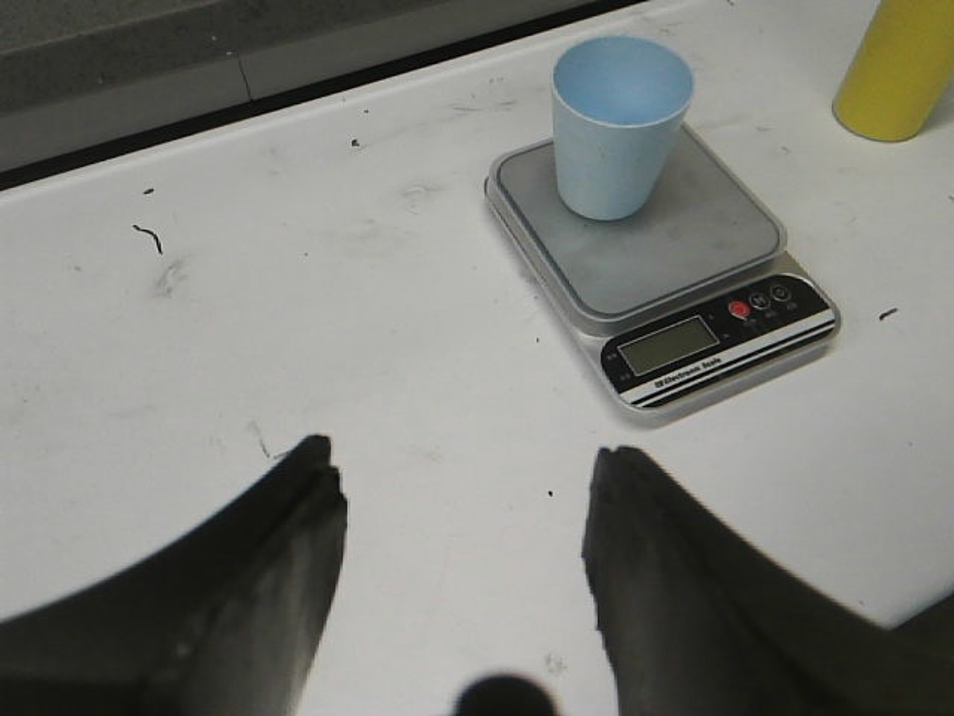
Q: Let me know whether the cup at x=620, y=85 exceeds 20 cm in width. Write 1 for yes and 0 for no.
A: 0
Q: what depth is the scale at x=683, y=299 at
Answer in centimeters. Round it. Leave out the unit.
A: 42
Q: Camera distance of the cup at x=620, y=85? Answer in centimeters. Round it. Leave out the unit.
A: 42
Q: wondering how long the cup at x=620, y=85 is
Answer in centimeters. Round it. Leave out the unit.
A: 10
